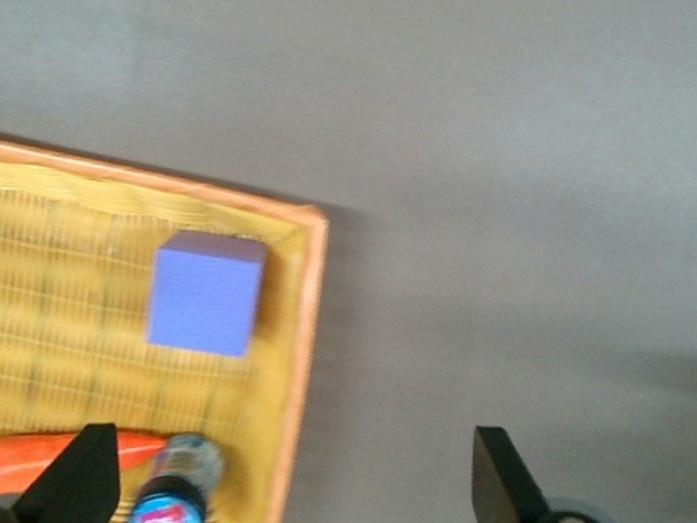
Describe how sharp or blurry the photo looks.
The photo looks somewhat soft and blurry, with little fine detail.
Estimate depth: the purple cube at pixel (204, 293). Report lengths in cm.
roughly 35.7 cm
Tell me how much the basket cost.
The photo can't show what the basket cost, so I can't tell.
the depth at the small bottle at pixel (170, 515)? Report lengths in cm.
roughly 36.3 cm
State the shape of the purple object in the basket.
It is shaped like a cube.
Distance from the small bottle at pixel (170, 515) to pixel (640, 422)? Report lengths in cm.
roughly 34.7 cm
